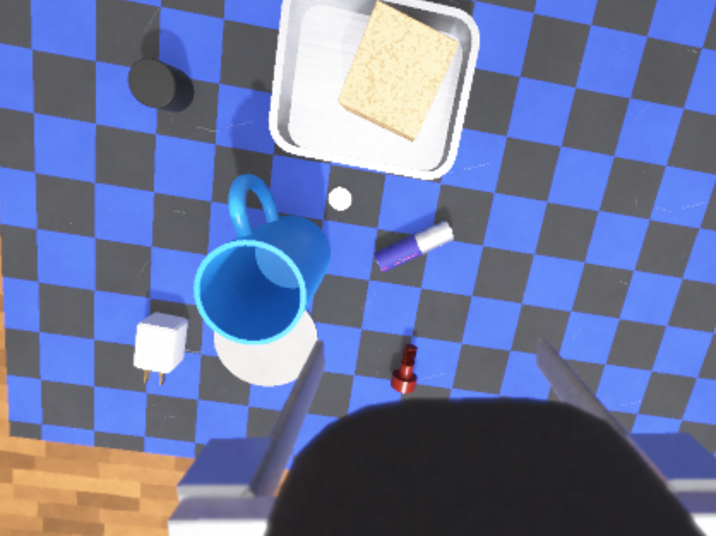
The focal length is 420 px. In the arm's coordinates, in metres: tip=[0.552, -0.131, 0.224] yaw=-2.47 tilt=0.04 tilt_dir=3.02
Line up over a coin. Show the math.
Coin: at (340, 199)
Spot straight below the gripper: (406, 245)
Error right in the image: about -0.053 m
Error up in the image: about 0.036 m
Image right, in the arm's axes = (cos(yaw), sin(yaw)) = (cos(-2.47), sin(-2.47)) = (-0.783, -0.622)
Image up, in the arm's axes = (-sin(yaw), cos(yaw)) = (0.622, -0.783)
Move = error right * image right + error up * image up = -0.053 * (-0.783, -0.622) + 0.036 * (0.622, -0.783) = (0.064, 0.005) m
Target = tip + move = (0.552, -0.131) + (0.064, 0.005) = (0.616, -0.126) m
Distance to move = sqrt(0.064^2 + 0.005^2) = 0.064 m
Lined up before the move (within 0.02 m)? 0.064 >= 0.02, so no
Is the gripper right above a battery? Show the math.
Battery: at (413, 245)
Spot straight below the gripper: (406, 245)
Error right in the image: about 0.006 m
Error up in the image: about -0.001 m
Image right, in the arm's axes = (cos(yaw), sin(yaw)) = (cos(-2.47), sin(-2.47)) = (-0.783, -0.622)
Image up, in the arm's axes = (-sin(yaw), cos(yaw)) = (0.622, -0.783)
Move = error right * image right + error up * image up = 0.006 * (-0.783, -0.622) + (-0.001) * (0.622, -0.783) = (-0.005, -0.003) m
Target = tip + move = (0.552, -0.131) + (-0.005, -0.003) = (0.547, -0.134) m
Distance to move = sqrt((-0.005)^2 + (-0.003)^2) = 0.006 m
Lined up (within 0.02 m)? 0.006 < 0.02, so yes
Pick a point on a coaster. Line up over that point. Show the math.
Coaster: at (269, 358)
Spot straight below the gripper: (406, 245)
Error right in the image: about -0.122 m
Error up in the image: about -0.104 m
Image right, in the arm's axes = (cos(yaw), sin(yaw)) = (cos(-2.47), sin(-2.47)) = (-0.783, -0.622)
Image up, in the arm's axes = (-sin(yaw), cos(yaw)) = (0.622, -0.783)
Move = error right * image right + error up * image up = -0.122 * (-0.783, -0.622) + (-0.104) * (0.622, -0.783) = (0.031, 0.157) m
Target = tip + move = (0.552, -0.131) + (0.031, 0.157) = (0.583, 0.026) m
Distance to move = sqrt(0.031^2 + 0.157^2) = 0.160 m
Lined up before the move (within 0.02 m)? 0.160 >= 0.02, so no
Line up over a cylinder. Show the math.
Cylinder: at (160, 86)
Spot straight below the gripper: (406, 245)
Error right in the image: about -0.172 m
Error up in the image: about 0.119 m
Image right, in the arm's axes = (cos(yaw), sin(yaw)) = (cos(-2.47), sin(-2.47)) = (-0.783, -0.622)
Image up, in the arm's axes = (-sin(yaw), cos(yaw)) = (0.622, -0.783)
Move = error right * image right + error up * image up = -0.172 * (-0.783, -0.622) + 0.119 * (0.622, -0.783) = (0.209, 0.014) m
Target = tip + move = (0.552, -0.131) + (0.209, 0.014) = (0.761, -0.117) m
Distance to move = sqrt(0.209^2 + 0.014^2) = 0.209 m
Lined up before the move (within 0.02 m)? 0.209 >= 0.02, so no
